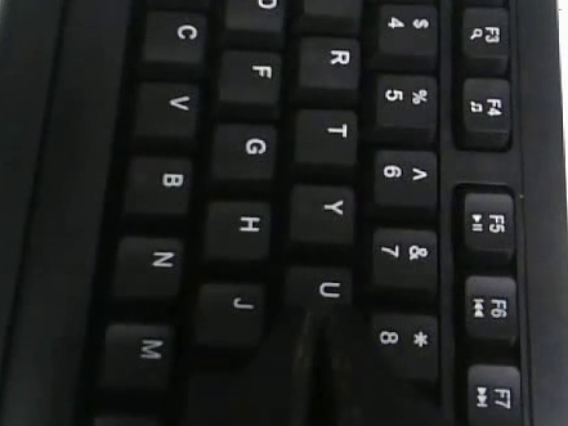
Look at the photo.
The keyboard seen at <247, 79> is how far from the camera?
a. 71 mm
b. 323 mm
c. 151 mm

c

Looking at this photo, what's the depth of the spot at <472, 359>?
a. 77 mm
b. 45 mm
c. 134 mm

c

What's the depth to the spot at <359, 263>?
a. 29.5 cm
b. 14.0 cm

b

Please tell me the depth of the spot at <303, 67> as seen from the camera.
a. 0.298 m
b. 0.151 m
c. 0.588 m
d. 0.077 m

b

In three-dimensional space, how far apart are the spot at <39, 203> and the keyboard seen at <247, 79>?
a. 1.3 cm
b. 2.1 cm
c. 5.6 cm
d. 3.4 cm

c

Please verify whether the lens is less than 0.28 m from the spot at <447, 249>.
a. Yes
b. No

a

